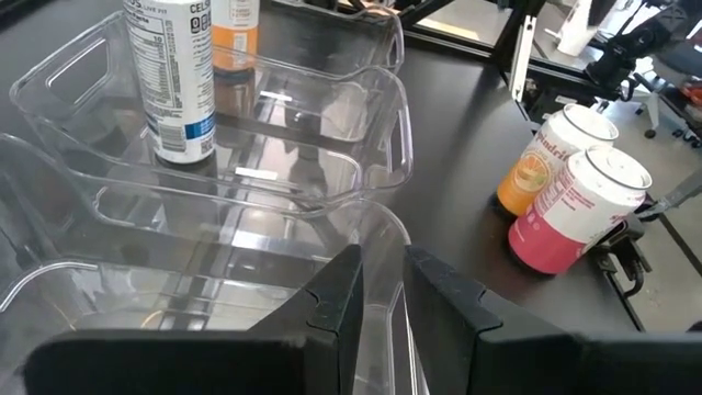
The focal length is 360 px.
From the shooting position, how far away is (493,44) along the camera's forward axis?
727 millimetres

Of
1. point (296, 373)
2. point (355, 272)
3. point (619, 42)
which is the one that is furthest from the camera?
point (619, 42)

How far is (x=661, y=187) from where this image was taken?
242.1 centimetres

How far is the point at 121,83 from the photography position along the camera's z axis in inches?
12.34

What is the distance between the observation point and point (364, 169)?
1.253 ft

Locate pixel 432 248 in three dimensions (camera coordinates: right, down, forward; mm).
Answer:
(74, 44, 332)

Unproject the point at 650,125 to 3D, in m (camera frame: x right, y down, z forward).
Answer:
(2.608, -0.668, 3.086)

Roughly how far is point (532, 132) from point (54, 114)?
1.852 feet

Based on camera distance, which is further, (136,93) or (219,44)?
(219,44)

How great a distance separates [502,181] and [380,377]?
266mm

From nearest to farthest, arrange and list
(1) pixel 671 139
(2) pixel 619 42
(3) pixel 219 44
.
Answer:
(3) pixel 219 44, (2) pixel 619 42, (1) pixel 671 139

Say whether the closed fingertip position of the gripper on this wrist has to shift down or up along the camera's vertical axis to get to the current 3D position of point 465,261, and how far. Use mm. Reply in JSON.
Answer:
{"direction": "down", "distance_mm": 37}

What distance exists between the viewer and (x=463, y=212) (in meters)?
0.38

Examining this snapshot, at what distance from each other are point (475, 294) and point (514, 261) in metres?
0.31

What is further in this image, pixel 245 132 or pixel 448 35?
pixel 448 35

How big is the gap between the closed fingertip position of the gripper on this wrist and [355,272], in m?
0.03

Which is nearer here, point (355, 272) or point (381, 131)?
point (355, 272)

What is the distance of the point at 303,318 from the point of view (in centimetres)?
6.3

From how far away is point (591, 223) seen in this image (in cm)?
29.1

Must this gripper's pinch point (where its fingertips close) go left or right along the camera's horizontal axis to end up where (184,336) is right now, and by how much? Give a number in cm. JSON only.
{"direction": "left", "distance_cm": 2.7}

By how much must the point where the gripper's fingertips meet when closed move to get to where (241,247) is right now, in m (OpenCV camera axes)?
(-0.099, 0.017, 0.171)

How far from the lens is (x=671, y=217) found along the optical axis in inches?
84.67

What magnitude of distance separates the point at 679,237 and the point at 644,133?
54.25 inches

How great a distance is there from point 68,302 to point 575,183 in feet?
1.24

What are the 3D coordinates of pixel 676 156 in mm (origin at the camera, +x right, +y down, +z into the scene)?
(2576, -363, 2811)

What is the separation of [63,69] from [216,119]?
0.475 ft

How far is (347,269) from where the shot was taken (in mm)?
87
